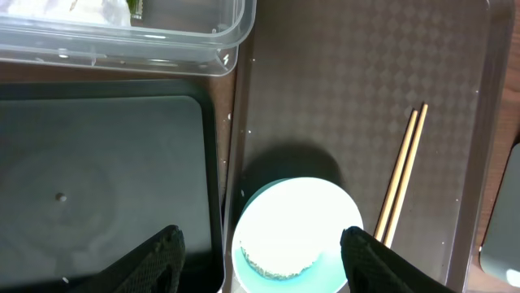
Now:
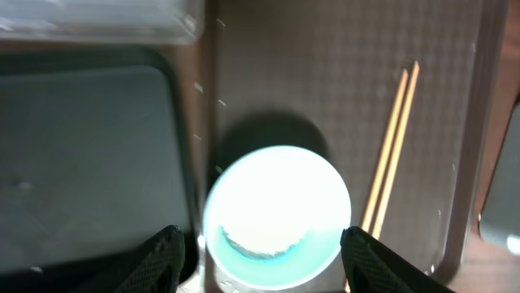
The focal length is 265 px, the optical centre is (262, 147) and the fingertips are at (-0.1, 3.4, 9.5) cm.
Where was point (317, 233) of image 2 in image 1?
[328, 255]
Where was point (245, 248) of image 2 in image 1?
[262, 269]
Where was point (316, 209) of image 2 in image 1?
[329, 234]
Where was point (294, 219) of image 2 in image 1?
[308, 242]
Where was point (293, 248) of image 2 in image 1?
[306, 270]
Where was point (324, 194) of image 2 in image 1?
[339, 220]
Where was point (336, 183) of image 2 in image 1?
[350, 208]
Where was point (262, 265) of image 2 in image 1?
[278, 285]
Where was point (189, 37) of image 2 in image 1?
[225, 72]
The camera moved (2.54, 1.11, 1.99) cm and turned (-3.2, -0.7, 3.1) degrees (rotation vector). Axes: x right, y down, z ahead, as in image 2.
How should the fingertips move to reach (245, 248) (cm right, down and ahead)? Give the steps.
Match in image 1: (262, 269)
Lens distortion: small
Corrected for the turn = (262, 269) rotated by (3.2, 0.7, -3.1) degrees = (271, 251)
Shift in x = 271 − 245 = 26 px
Pixels from centre = 271 − 262 = 9 px
Depth = (focal length × move right − pixels from centre × move ahead) / shift = (265 × 2.54 − 9 × 1.99) / 26 = (673.1 − 17.91) / 26 = 655.19 / 26 = 25.2 cm
Right of the camera = (x − centre x) × depth / focal length = (245 − 262) × 25.2 / 265 = -1.6 cm
Down from the camera = (y − centre y) × depth / focal length = (248 − 147) × 25.2 / 265 = 9.6 cm
From the fingertips = (right, down, depth) − fingertips = (-1.6, 9.6, 25.2) − (-0.1, 3.4, 9.5) = (-1.5, 6.2, 15.7) cm
If I closed now, would that point be between the fingertips? no
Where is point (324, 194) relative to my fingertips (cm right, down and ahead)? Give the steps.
Match in image 1: (339, 220)
Lens distortion: small
Corrected for the turn = (339, 220) rotated by (3.2, 0.7, -3.1) degrees = (345, 200)
Shift in x = 345 − 324 = 21 px
Pixels from centre = 345 − 262 = 83 px
Depth = (focal length × move right − pixels from centre × move ahead) / shift = (265 × 2.54 − 83 × 1.99) / 21 = (673.1 − 165.17) / 21 = 507.93 / 21 = 24.2 cm
Right of the camera = (x − centre x) × depth / focal length = (324 − 262) × 24.2 / 265 = 5.7 cm
Down from the camera = (y − centre y) × depth / focal length = (194 − 147) × 24.2 / 265 = 4.3 cm
From the fingertips = (right, down, depth) − fingertips = (5.7, 4.3, 24.2) − (-0.1, 3.4, 9.5) = (5.8, 0.9, 14.7) cm
If I closed now, would that point be between the fingertips? no
